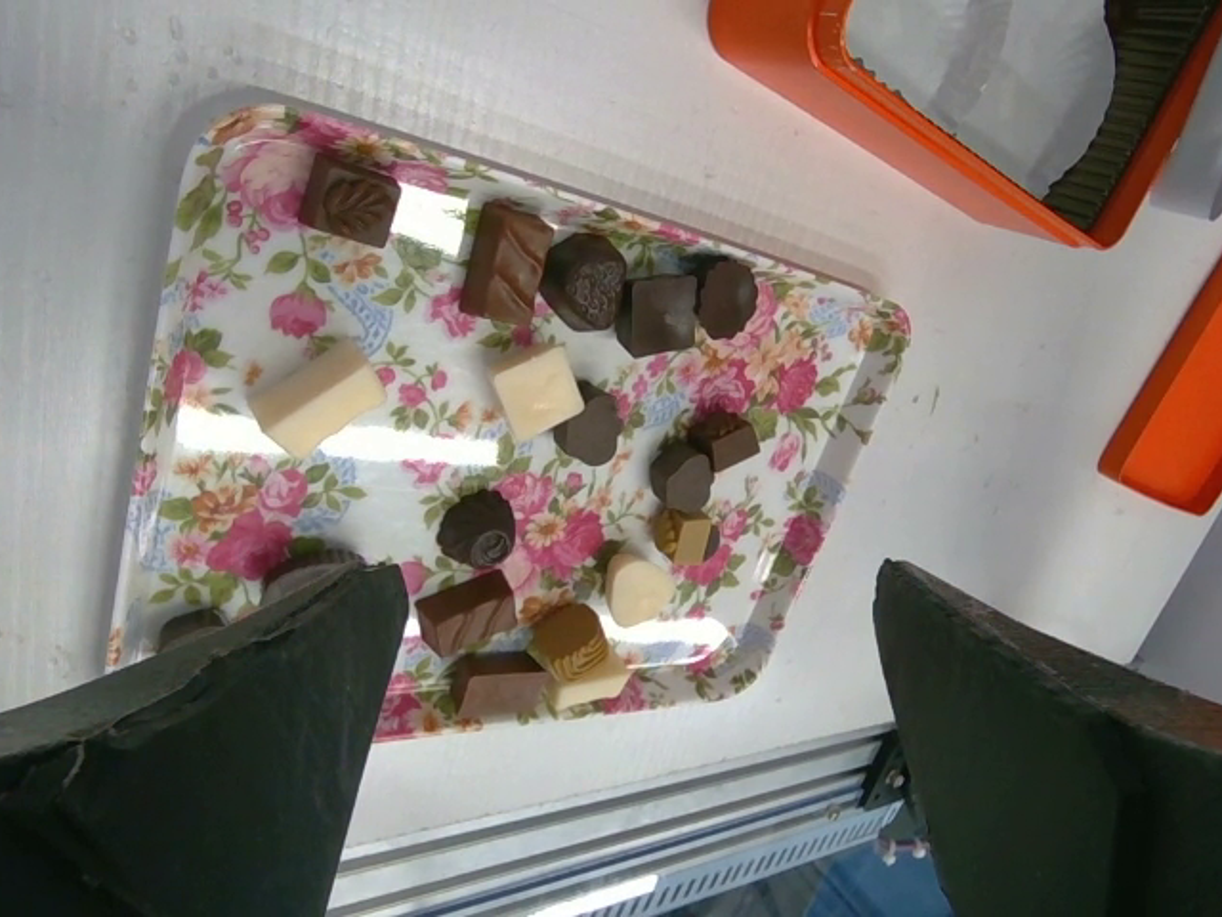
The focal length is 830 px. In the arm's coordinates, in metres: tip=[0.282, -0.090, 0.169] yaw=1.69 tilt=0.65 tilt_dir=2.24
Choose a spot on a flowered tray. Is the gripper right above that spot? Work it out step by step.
Flowered tray: pixel (275, 287)
Where the gripper would land: (375, 311)
Gap right in the image ≈ -0.027 m
Gap up in the image ≈ 0.012 m
Image right, in the arm's axes = (cos(yaw), sin(yaw)) = (cos(1.69), sin(1.69)) = (-0.119, 0.993)
Image up, in the arm's axes = (-sin(yaw), cos(yaw)) = (-0.993, -0.119)
Move = gap right × image right + gap up × image up = -0.027 × (-0.119, 0.993) + 0.012 × (-0.993, -0.119) = (-0.009, -0.028) m
Target = tip + move = (0.282, -0.090) + (-0.009, -0.028) = (0.273, -0.118) m
Length of the move = √((-0.009)² + (-0.028)²) = 0.029 m
Lined up (within 0.02 m)? 0.029 ≥ 0.02, so no
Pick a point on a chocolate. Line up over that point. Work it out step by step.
Chocolate: pixel (585, 268)
Where the gripper would land: (375, 311)
Gap right in the image ≈ 0.066 m
Gap up in the image ≈ 0.006 m
Image right, in the arm's axes = (cos(yaw), sin(yaw)) = (cos(1.69), sin(1.69)) = (-0.119, 0.993)
Image up, in the arm's axes = (-sin(yaw), cos(yaw)) = (-0.993, -0.119)
Move = gap right × image right + gap up × image up = 0.066 × (-0.119, 0.993) + 0.006 × (-0.993, -0.119) = (-0.014, 0.065) m
Target = tip + move = (0.282, -0.090) + (-0.014, 0.065) = (0.268, -0.025) m
Length of the move = √((-0.014)² + 0.065²) = 0.066 m
Lined up already (within 0.02 m)? 0.066 ≥ 0.02, so no
